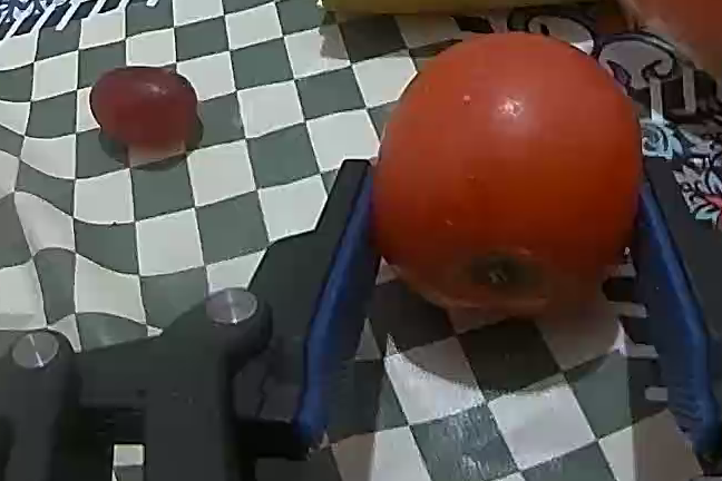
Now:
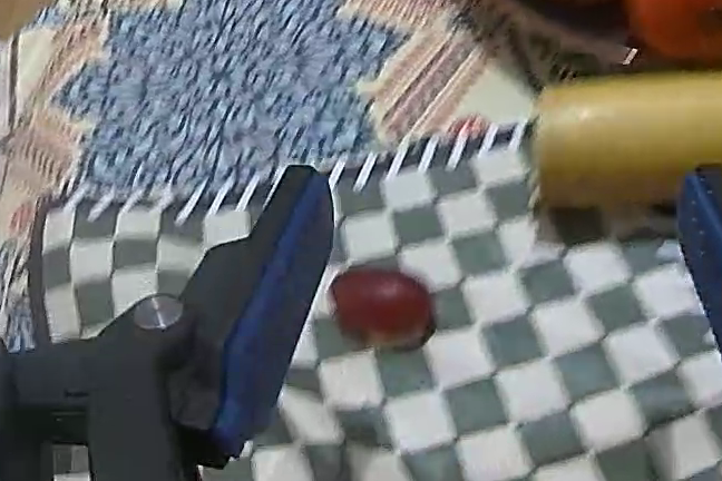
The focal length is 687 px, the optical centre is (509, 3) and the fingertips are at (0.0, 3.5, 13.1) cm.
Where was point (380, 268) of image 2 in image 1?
[145, 70]
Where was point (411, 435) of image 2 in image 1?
[156, 257]
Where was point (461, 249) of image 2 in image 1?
[242, 60]
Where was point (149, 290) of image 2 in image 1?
out of view
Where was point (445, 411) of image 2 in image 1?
[197, 230]
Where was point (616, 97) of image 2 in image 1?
out of view
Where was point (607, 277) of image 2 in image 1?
[397, 89]
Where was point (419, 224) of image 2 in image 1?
[204, 38]
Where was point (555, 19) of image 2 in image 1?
out of view
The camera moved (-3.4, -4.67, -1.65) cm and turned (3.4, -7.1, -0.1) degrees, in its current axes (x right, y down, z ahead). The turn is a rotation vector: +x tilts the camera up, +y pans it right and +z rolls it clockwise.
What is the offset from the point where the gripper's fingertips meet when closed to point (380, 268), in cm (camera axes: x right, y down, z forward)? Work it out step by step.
Match in image 1: (145, 70)
Lens distortion: too large to triangulate
Depth ≈ 17.0 cm
Right of the camera ≈ -3.4 cm
Down from the camera ≈ 7.0 cm
From the fingertips = (right, down, depth) - fingertips = (-3.4, 7.0, 17.0) - (0.0, 3.5, 13.1) = (-3.4, 3.5, 3.9) cm
Is that point where the fingertips would close? no
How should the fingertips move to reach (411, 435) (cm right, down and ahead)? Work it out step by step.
Match in image 1: (156, 257)
Lens distortion: too large to triangulate
Depth ≈ 14.5 cm
Right of the camera ≈ -2.4 cm
Down from the camera ≈ 10.8 cm
From the fingertips = (right, down, depth) - fingertips = (-2.4, 10.8, 14.5) - (0.0, 3.5, 13.1) = (-2.4, 7.3, 1.4) cm
Is that point where the fingertips would close? no
